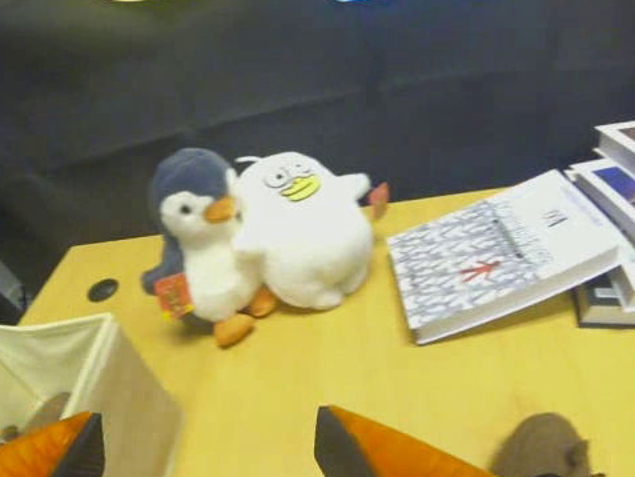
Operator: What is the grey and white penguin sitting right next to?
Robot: a round white plush toy
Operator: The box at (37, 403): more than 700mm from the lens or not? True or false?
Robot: False.
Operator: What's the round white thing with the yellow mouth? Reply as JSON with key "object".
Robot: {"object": "plush toy"}
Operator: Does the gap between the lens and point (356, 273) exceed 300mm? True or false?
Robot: True.
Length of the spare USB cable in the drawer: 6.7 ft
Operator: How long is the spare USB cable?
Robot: 6.7 ft
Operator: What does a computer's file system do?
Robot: It organizes how data is stored, named and retrieved on a drive.
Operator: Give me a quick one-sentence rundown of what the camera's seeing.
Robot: A wooden-looking table with two plush toys side by side, some thick books on the right, a cream bin at the lower left, and orange gripper fingers at the bottom edge, against a dark backdrop.
